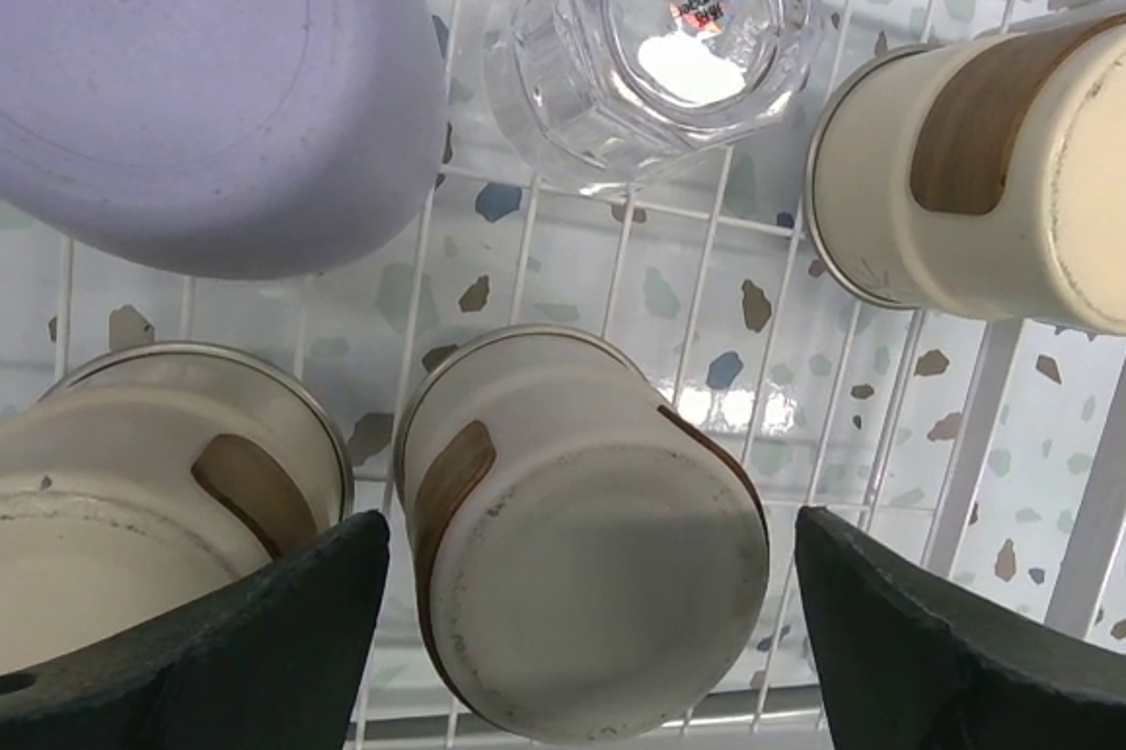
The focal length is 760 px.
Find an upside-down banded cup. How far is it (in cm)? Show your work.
Location: (585, 585)
Edge pixels: (413, 560), (758, 499)
Apparent span = sqrt((758 - 413)**2 + (560 - 499)**2) = 350 px
True span ~ 6.2 cm
Depth = focal length * true span / apparent span = 760 * 6.2 / 350 = 13.5 cm
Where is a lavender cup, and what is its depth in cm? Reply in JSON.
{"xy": [195, 78], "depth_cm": 8.2}
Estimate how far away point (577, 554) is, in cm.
13.0
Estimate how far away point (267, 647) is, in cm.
9.7
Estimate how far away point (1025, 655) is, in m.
0.08
